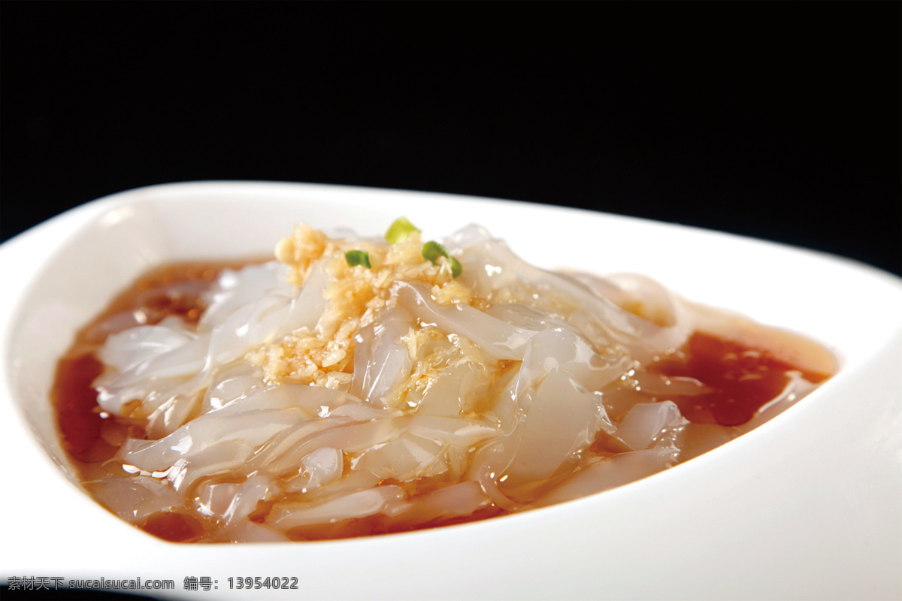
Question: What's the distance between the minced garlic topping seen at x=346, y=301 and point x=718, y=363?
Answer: 9.1 cm.

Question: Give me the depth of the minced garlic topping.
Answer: 20.6 cm.

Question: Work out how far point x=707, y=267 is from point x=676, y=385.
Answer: 5.4 cm.

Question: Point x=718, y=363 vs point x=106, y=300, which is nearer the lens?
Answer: Point x=718, y=363.

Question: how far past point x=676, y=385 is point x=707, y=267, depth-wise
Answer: 4.3 cm.

